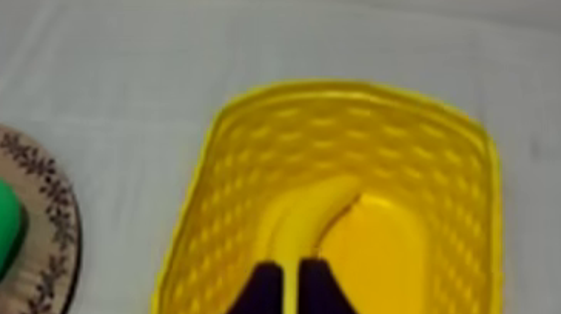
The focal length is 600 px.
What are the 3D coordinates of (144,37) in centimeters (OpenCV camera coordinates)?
(-13.8, -12.1, 58.9)

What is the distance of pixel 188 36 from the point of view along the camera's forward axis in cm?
58.7

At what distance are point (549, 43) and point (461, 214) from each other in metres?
0.29

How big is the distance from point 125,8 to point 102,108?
150 millimetres

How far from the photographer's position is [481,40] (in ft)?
1.87

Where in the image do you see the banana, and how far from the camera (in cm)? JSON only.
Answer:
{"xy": [310, 222], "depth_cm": 43.1}

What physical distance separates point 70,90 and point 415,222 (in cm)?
33.9

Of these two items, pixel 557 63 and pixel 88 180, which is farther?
pixel 557 63

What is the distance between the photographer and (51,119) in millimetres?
522

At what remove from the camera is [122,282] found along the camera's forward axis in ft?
1.36

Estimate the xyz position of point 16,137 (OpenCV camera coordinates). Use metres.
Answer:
(-0.233, -0.018, 0.493)

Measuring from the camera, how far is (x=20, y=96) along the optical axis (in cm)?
54.3

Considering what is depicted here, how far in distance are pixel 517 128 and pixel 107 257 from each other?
35.7 centimetres

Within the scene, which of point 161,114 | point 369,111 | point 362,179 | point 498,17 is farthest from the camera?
point 498,17

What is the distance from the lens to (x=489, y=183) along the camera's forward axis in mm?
345

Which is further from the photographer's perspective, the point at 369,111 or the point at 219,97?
the point at 219,97

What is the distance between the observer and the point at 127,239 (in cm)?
43.9

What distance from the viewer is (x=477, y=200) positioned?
369mm
